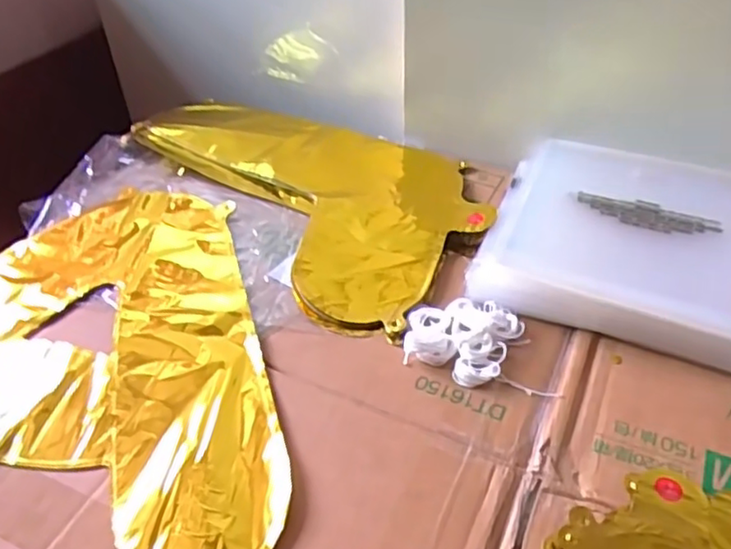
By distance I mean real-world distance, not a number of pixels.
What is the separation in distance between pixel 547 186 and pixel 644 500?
0.306 metres

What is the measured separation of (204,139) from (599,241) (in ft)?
1.443

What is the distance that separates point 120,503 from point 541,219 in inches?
15.24

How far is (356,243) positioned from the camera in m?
0.576

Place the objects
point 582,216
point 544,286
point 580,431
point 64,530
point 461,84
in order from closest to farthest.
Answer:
point 64,530
point 580,431
point 544,286
point 582,216
point 461,84

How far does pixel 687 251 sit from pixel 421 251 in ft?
0.697

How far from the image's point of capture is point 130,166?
703 mm

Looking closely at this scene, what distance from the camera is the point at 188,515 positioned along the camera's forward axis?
1.290 ft

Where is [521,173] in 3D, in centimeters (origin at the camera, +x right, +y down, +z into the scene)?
(15.0, -9.7, 63.2)

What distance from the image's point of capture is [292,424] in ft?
1.437

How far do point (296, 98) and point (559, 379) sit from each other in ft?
1.776

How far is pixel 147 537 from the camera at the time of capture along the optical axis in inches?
15.09

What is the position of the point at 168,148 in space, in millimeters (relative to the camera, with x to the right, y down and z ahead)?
(-215, -138, 719)

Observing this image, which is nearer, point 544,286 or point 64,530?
point 64,530

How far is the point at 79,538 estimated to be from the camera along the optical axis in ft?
1.269

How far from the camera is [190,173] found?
0.683 meters

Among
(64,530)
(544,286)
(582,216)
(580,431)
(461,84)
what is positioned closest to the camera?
(64,530)

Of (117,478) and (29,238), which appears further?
(29,238)

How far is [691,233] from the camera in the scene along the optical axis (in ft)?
1.802

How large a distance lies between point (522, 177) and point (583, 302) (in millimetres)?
178

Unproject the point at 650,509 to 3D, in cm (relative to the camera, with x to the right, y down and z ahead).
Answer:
(16.5, 13.7, 38.2)

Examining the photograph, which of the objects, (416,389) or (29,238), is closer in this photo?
(416,389)

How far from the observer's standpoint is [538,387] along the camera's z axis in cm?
46.1
